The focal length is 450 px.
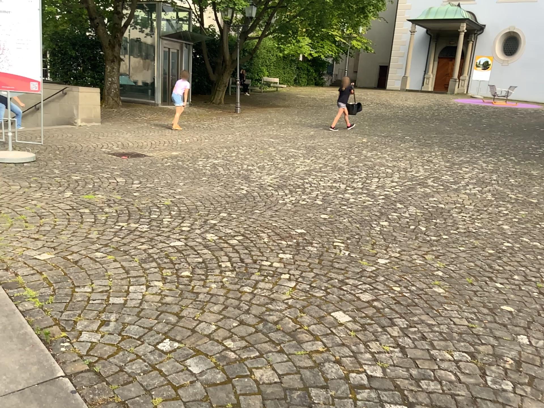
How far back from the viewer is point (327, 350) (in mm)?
2160

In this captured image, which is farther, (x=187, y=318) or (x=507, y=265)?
(x=507, y=265)

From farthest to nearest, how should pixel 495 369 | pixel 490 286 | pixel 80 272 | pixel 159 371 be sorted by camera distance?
pixel 490 286 → pixel 80 272 → pixel 495 369 → pixel 159 371

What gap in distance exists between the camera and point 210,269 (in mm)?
3043

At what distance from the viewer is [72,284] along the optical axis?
2.62 metres

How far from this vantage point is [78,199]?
182 inches

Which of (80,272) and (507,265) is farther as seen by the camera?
(507,265)

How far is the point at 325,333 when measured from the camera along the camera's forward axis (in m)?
2.32

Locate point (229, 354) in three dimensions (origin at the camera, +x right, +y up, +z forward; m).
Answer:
(-0.17, -0.68, 2.05)

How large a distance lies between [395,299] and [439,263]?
0.91 metres

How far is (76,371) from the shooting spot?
1825 millimetres

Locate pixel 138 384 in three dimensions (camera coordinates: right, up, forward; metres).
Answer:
(-0.51, -0.71, 1.78)

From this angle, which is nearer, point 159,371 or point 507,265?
point 159,371

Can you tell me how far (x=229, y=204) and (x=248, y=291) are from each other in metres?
2.17

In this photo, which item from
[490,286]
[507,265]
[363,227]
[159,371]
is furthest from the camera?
[363,227]

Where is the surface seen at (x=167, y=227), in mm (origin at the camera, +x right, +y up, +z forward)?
(-863, -200, 3916)

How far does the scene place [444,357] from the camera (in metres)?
2.19

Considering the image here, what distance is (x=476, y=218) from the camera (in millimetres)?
4781

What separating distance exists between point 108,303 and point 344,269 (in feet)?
5.32

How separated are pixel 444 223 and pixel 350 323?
2569 millimetres

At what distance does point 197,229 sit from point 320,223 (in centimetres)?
122

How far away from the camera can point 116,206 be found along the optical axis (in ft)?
14.7

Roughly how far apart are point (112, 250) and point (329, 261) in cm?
159
